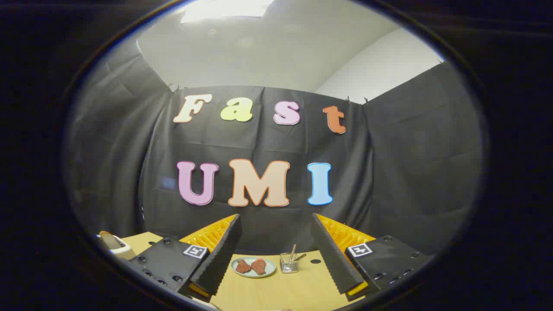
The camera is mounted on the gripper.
<question>distance from camera to the surface at x=300, y=105? Round it.</question>
<answer>0.98 meters</answer>
<question>i need the depth for the surface at x=219, y=245
Round it.</question>
<answer>0.08 meters</answer>
<question>From the camera's point of view, is the surface at x=348, y=252 or the surface at x=315, y=150 farther away?</question>
<answer>the surface at x=315, y=150</answer>
<question>how far away is the surface at x=293, y=57 from the camera in this shot
Round it.</question>
<answer>1.68 meters</answer>
<question>what is distance between the surface at x=348, y=252 and the surface at x=293, y=57
Round it.</question>
<answer>2.56 meters</answer>
<question>Range to the surface at x=360, y=189? Round it.</question>
<answer>0.88 meters</answer>
